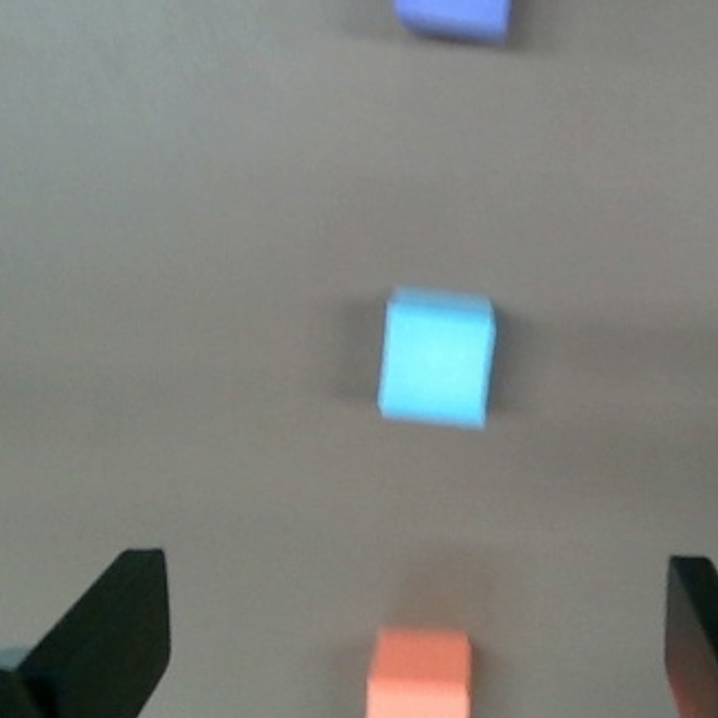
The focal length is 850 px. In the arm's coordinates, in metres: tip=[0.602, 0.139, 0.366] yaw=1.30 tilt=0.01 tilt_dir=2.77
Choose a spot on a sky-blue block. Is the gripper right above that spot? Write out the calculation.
Sky-blue block: at (440, 337)
Spot straight below the gripper: (458, 295)
Offset right in the image ≈ -0.010 m
Offset up in the image ≈ -0.015 m
Image right, in the arm's axes = (cos(yaw), sin(yaw)) = (cos(1.30), sin(1.30)) = (0.267, 0.964)
Image up, in the arm's axes = (-sin(yaw), cos(yaw)) = (-0.964, 0.267)
Move = offset right × image right + offset up × image up = -0.010 × (0.267, 0.964) + (-0.015) × (-0.964, 0.267) = (0.012, -0.014) m
Goal = tip + move = (0.602, 0.139) + (0.012, -0.014) = (0.614, 0.125) m
Length of the move = √(0.012² + (-0.014)²) = 0.018 m
Lined up (within 0.02 m)? 0.018 < 0.02, so yes
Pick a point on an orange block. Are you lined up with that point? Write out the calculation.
Orange block: at (420, 672)
Spot straight below the gripper: (458, 295)
Offset right in the image ≈ -0.028 m
Offset up in the image ≈ -0.235 m
Image right, in the arm's axes = (cos(yaw), sin(yaw)) = (cos(1.30), sin(1.30)) = (0.267, 0.964)
Image up, in the arm's axes = (-sin(yaw), cos(yaw)) = (-0.964, 0.267)
Move = offset right × image right + offset up × image up = -0.028 × (0.267, 0.964) + (-0.235) × (-0.964, 0.267) = (0.219, -0.090) m
Goal = tip + move = (0.602, 0.139) + (0.219, -0.090) = (0.821, 0.049) m
Length of the move = √(0.219² + (-0.090)²) = 0.237 m
Lined up (within 0.02 m)? 0.237 ≥ 0.02, so no
